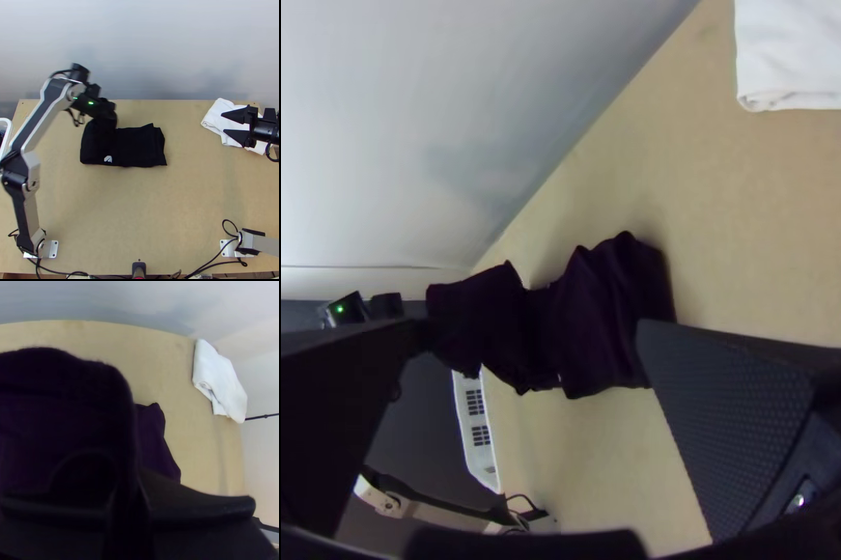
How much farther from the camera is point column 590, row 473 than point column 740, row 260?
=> 22.3 centimeters.
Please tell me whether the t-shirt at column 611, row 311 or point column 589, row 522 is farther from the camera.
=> Point column 589, row 522.
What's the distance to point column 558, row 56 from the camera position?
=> 49.1 centimeters.
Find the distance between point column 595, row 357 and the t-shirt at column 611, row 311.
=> 7.8 centimeters.
